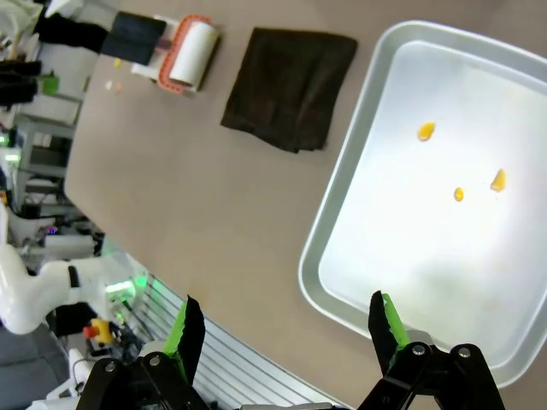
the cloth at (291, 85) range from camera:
388 millimeters.
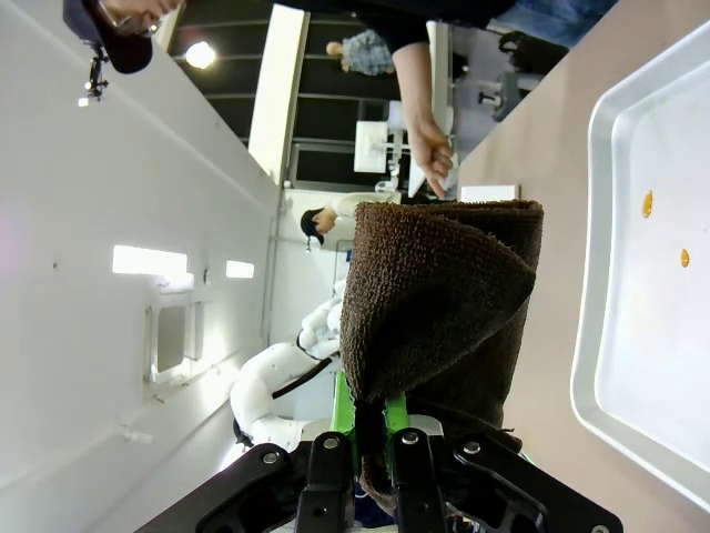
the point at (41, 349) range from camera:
1562 millimeters.
